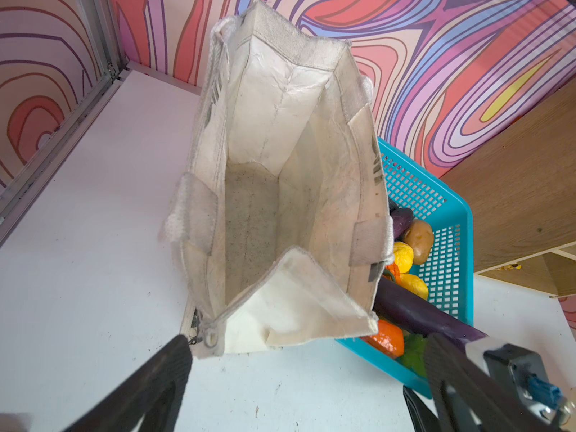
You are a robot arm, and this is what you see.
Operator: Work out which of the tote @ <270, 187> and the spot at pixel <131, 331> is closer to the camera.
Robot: spot at pixel <131, 331>
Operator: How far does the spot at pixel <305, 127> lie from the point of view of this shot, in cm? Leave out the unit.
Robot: 34.9
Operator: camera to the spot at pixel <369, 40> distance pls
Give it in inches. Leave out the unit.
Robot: 16.3
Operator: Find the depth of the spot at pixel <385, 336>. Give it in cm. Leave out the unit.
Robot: 29.6
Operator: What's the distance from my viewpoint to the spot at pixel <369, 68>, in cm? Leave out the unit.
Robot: 45.1
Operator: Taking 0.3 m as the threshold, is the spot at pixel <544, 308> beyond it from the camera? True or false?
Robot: True.
